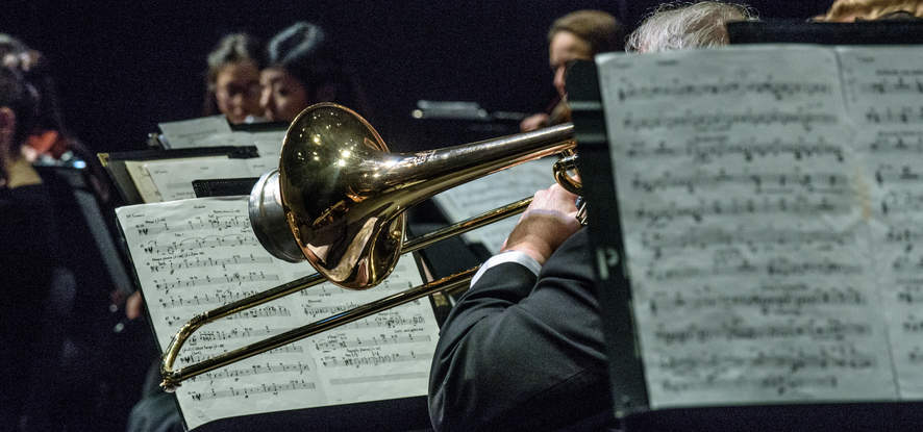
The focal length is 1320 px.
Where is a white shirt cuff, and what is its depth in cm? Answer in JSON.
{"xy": [507, 258], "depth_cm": 159.0}
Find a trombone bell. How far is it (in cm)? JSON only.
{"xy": [366, 191], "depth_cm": 165.5}
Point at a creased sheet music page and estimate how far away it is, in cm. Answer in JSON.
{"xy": [744, 227], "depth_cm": 119.5}
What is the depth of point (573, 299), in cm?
145.4
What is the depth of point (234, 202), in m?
1.796
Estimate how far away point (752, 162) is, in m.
1.201
